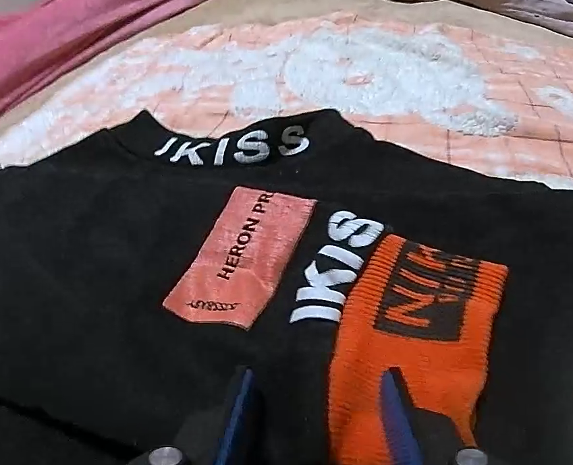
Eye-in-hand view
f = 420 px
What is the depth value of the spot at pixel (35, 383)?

Roughly 12.5cm.

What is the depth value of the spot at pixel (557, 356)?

Roughly 11.5cm.

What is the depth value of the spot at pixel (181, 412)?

Roughly 11.4cm.

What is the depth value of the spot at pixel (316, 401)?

Roughly 11.0cm.

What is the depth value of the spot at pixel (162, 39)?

Roughly 58.4cm.

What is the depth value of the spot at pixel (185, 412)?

Roughly 11.4cm.

